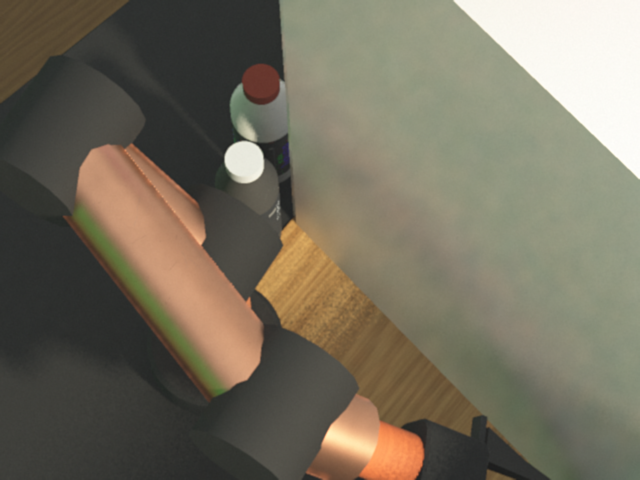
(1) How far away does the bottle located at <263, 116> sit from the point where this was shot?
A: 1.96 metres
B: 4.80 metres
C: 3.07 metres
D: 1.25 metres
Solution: A
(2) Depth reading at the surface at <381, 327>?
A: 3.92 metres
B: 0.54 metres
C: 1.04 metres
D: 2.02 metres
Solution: D
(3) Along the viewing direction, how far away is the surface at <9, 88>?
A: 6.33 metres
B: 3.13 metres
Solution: B
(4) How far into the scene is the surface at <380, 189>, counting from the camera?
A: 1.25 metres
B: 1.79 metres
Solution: B
